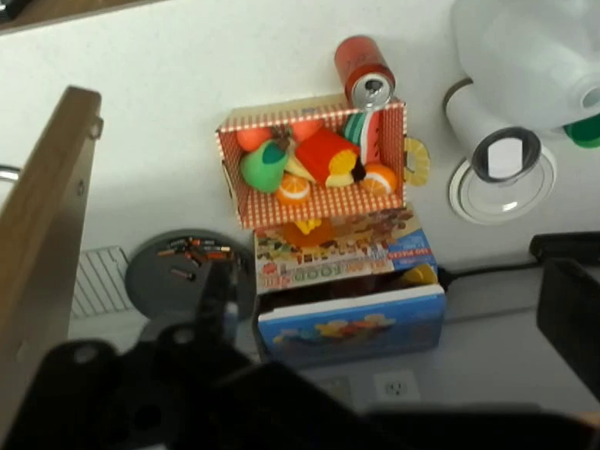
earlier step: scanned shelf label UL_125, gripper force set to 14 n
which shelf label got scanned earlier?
UL_125
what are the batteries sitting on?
a round dark grey plate or tray
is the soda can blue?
no, it's red
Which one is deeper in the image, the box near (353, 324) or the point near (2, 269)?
The box
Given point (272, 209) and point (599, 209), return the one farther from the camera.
Point (599, 209)
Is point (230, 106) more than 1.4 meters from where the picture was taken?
No
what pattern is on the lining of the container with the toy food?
red and white checks
